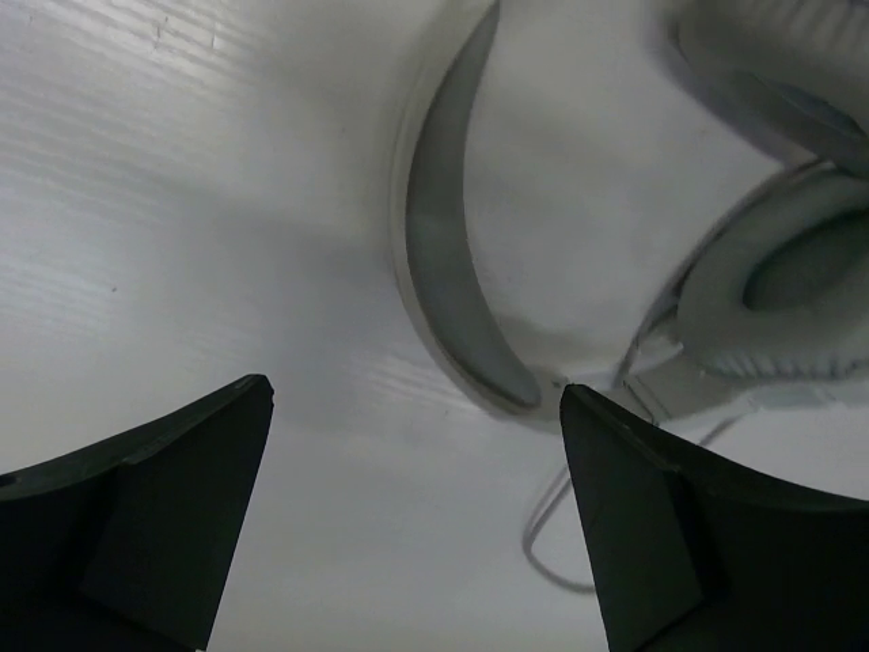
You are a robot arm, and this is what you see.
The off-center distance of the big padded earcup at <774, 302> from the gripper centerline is 6 in right.
